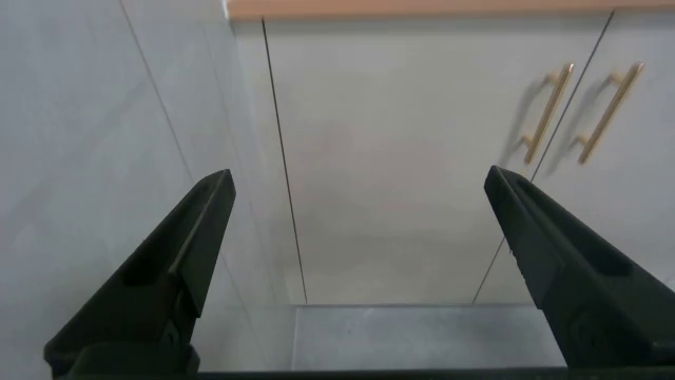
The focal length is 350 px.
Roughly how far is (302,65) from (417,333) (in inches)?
28.39

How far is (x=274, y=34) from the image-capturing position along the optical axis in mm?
366

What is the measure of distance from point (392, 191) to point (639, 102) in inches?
13.49

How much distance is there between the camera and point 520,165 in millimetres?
503

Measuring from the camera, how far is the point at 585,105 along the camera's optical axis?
436 mm

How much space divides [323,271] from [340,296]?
10.5 cm

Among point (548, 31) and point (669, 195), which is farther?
point (669, 195)

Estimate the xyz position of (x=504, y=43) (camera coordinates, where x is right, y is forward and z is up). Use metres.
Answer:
(0.186, 0.377, 0.166)

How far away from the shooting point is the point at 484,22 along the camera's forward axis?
363 millimetres

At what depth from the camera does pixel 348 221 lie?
1.962 feet

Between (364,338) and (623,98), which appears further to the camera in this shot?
(364,338)

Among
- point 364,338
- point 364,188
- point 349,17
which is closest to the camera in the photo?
point 349,17

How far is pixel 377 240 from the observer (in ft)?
2.091

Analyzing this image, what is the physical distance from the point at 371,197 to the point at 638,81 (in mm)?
375

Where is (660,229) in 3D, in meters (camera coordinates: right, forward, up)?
(0.589, 0.614, -0.066)

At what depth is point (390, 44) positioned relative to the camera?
0.375 m

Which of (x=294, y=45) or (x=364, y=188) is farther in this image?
(x=364, y=188)

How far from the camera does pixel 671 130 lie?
0.470 metres

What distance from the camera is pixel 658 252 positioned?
0.663 meters

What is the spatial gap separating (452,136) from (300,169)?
22.2cm

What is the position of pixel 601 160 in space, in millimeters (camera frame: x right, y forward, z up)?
(393, 502, 48)

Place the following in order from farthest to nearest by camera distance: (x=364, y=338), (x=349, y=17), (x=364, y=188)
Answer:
(x=364, y=338), (x=364, y=188), (x=349, y=17)

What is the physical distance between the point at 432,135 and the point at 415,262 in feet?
1.023
